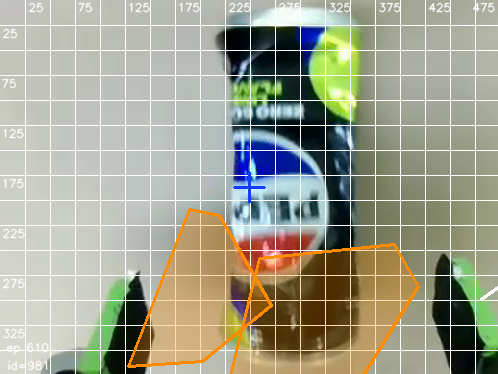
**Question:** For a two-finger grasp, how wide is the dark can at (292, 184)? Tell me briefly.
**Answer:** 38 mm

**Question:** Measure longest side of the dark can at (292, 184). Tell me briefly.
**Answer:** That's around 109 mm.

